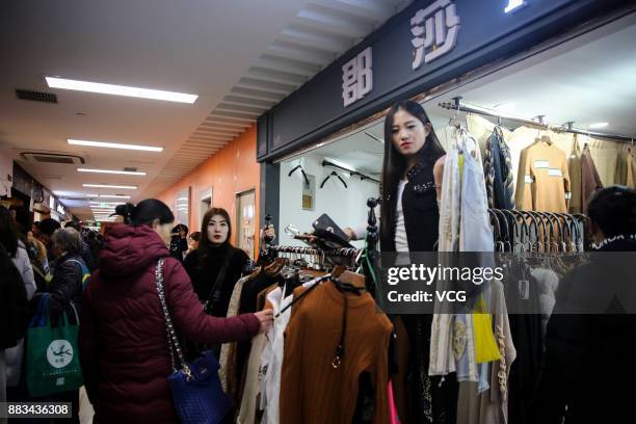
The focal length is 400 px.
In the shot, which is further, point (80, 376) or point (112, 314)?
point (80, 376)

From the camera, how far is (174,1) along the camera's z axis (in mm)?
2592

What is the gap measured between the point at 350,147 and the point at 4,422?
14.0 feet

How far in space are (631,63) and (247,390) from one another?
11.6ft

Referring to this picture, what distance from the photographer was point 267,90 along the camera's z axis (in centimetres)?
456

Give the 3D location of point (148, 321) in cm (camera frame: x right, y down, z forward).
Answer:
(-74, 48, 175)

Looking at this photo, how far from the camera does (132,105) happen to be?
462 centimetres

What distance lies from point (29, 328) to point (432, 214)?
2.61 metres

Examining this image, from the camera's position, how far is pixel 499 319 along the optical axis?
1759 mm

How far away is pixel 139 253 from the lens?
5.80 feet

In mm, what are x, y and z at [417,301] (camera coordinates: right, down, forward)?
(449, 407, 1824)

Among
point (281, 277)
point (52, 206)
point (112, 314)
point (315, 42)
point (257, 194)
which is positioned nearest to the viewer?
point (112, 314)

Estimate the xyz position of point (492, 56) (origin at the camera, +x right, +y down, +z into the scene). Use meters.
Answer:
(0.89, -0.79, 2.06)

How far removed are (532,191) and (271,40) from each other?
2.52 metres

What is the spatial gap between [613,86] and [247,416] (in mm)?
3777

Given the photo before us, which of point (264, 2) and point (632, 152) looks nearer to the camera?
point (264, 2)

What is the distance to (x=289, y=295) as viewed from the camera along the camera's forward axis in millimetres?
2053

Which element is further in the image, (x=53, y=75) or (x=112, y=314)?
(x=53, y=75)

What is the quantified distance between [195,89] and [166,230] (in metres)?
2.54

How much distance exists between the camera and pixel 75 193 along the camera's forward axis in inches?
582

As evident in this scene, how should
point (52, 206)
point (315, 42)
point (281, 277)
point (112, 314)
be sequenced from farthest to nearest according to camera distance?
point (52, 206)
point (315, 42)
point (281, 277)
point (112, 314)

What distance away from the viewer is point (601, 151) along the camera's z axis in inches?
150

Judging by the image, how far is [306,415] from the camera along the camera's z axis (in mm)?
1687
